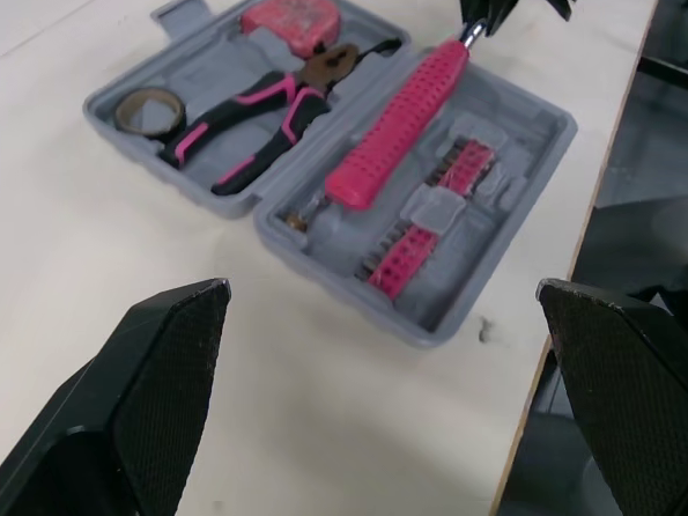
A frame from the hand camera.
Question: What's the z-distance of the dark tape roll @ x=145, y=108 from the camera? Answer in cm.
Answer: Approximately 27.9 cm.

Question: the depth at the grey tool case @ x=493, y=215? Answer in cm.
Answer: Approximately 26.9 cm.

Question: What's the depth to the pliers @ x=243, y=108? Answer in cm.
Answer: Approximately 28.0 cm.

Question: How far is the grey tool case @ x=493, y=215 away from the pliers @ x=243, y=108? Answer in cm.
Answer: Approximately 16.4 cm.

